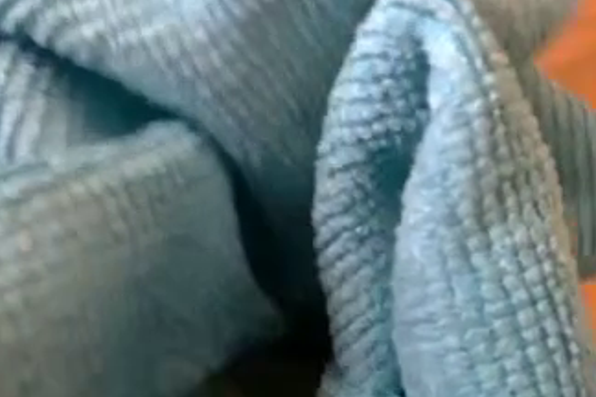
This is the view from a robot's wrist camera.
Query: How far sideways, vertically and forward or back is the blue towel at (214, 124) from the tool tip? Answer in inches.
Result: left by 1.1 inches; up by 1.7 inches; back by 0.7 inches
